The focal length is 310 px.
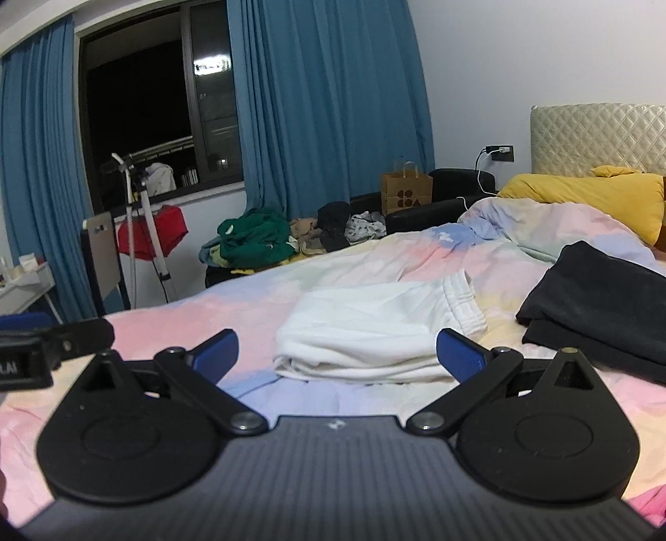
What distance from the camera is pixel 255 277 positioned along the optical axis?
33.80 inches

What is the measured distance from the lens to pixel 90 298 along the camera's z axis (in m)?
1.624

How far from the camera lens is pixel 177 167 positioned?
6.826 feet

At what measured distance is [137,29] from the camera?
1.454 m

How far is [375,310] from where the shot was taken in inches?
21.74

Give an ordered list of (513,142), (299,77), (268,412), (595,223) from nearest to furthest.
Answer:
1. (268,412)
2. (595,223)
3. (513,142)
4. (299,77)

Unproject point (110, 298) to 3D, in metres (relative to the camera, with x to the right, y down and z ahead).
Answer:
(-1.567, 0.260, 1.689)

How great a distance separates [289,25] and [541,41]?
1.512 meters

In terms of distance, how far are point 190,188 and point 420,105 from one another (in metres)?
1.700

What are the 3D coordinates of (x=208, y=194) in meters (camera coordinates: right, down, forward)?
(-0.850, -0.424, 1.855)

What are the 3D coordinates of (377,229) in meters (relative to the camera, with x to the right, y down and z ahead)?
(0.213, -0.178, 1.766)

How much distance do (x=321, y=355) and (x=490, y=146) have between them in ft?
5.424

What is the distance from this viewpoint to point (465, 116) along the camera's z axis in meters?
1.693

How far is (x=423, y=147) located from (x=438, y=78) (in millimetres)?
539

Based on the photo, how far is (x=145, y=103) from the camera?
1715mm

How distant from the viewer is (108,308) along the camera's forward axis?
168.7 cm

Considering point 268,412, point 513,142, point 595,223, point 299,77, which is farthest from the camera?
point 299,77

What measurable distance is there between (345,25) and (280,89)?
67.9cm

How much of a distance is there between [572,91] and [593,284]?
1075 mm

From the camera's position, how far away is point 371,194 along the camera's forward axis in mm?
2082

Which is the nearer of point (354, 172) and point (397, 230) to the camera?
point (397, 230)

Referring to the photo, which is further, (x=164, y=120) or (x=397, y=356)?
(x=164, y=120)

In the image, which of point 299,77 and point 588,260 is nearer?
point 588,260
